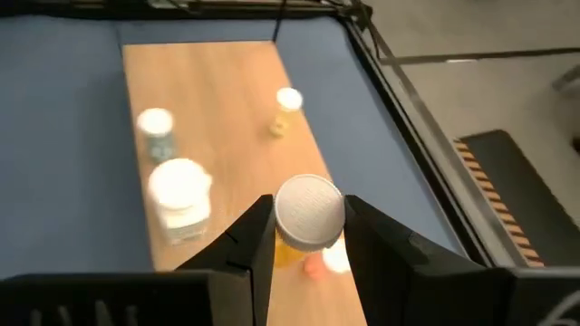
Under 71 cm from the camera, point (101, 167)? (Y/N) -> Y
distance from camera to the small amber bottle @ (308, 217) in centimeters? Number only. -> 10.3
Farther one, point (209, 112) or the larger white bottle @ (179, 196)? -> point (209, 112)
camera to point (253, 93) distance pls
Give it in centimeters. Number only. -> 37.2
